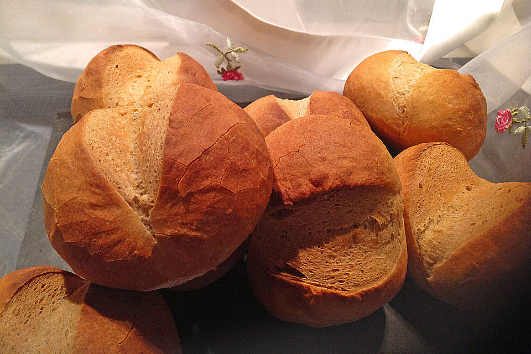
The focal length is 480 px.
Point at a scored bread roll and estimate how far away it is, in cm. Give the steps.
Location: (157, 188)
Edges: (49, 238), (263, 140)
Size in the image = √((263 − 49)² + (238 − 140)²) = 235 px
Actual size ≈ 10.5 cm
Depth = focal length × actual size / size in the image = 480 × 10.5 / 235 = 21.4 cm
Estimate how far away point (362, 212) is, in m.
0.244
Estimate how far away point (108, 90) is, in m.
0.300
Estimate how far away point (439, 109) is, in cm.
29.9
